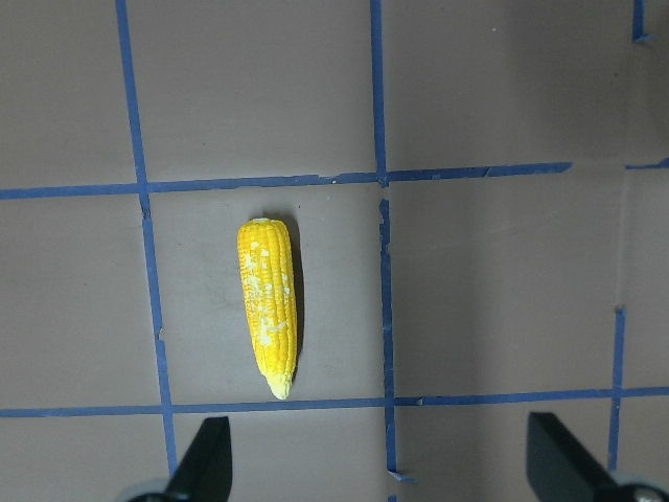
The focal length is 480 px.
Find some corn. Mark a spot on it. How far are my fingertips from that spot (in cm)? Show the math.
Where the fingertips would meet: at (374, 426), depth ≈ 16.0 cm
Corn: at (263, 243), depth ≈ 44.4 cm
Ahead = object depth - fingertip depth = 44.4 - 16.0 = 28.4 cm
Right of the fingertips ≈ -8.0 cm
Down from the fingertips ≈ -6.6 cm
Straight-line distance = sqrt(ahead^2 + right^2 + down^2) = sqrt(28.4^2 + (-8.0)^2 + (-6.6)^2) = 30.2 cm
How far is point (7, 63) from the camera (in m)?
0.464
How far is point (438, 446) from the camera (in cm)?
52.8
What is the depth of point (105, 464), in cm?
54.0
